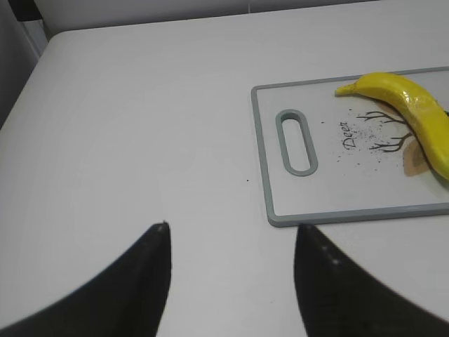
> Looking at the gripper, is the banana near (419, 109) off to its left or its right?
Right.
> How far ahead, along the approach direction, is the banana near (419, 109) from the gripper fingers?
30.6 centimeters.
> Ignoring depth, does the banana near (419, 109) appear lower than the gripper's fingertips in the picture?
No.
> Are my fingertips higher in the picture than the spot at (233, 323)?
Yes.
